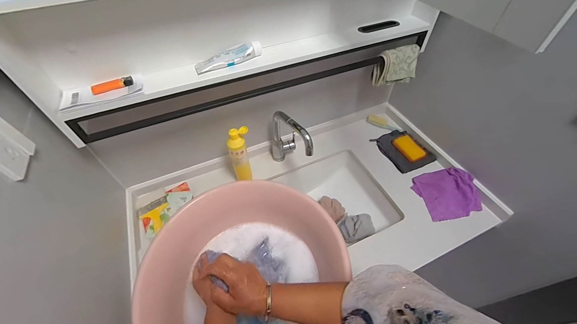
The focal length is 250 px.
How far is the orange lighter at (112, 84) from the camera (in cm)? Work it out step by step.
Edges: (91, 91), (133, 79)
True span ≈ 9.6 cm
Apparent span = √((133 − 91)² + (91 − 79)²) = 44 px
Distance = focal length × true span / apparent span = 250 × 9.6 / 44 = 54.5 cm
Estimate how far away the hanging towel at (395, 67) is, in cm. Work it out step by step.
Edges: (374, 65), (416, 65)
True span ≈ 13.3 cm
Apparent span = 416 − 374 = 42 px
Distance = focal length × true span / apparent span = 250 × 13.3 / 42 = 79.2 cm
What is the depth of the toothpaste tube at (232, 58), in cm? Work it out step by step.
Edges: (195, 69), (261, 47)
True span ≈ 16.5 cm
Apparent span = √((261 − 195)² + (69 − 47)²) = 70 px
Distance = focal length × true span / apparent span = 250 × 16.5 / 70 = 58.9 cm
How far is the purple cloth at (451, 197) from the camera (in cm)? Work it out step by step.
Edges: (412, 190), (472, 176)
True span ≈ 19.8 cm
Apparent span = √((472 − 412)² + (190 − 176)²) = 62 px
Distance = focal length × true span / apparent span = 250 × 19.8 / 62 = 79.8 cm
